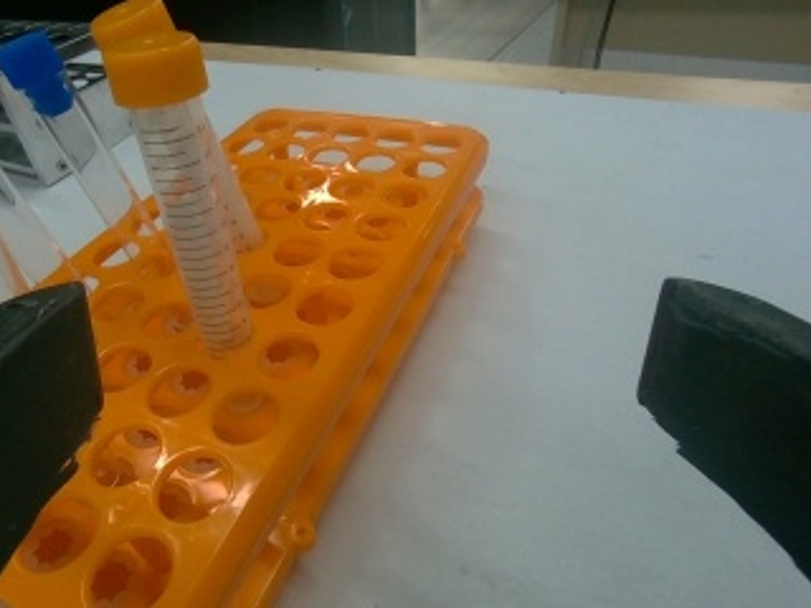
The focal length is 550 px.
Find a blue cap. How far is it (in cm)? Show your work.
Position in the image: (29, 59)
Opposite edges: (16, 88), (61, 58)
Size in the image = sqrt((61 - 16)^2 + (88 - 58)^2) = 54 px
Real size: about 1.5 cm
Distance = focal length * real size / size in the image = 550 * 1.5 / 54 = 15.3 cm
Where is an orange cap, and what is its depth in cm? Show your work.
Position in the image: (155, 67)
Opposite edges: (108, 78), (203, 63)
Size in the image = sqrt((203 - 108)^2 + (78 - 63)^2) = 96 px
Real size: about 2.1 cm
Distance = focal length * real size / size in the image = 550 * 2.1 / 96 = 12.0 cm
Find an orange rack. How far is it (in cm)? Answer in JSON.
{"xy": [178, 523], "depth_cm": 12.5}
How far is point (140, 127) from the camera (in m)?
0.124
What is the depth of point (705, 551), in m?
0.149
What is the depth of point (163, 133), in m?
0.123
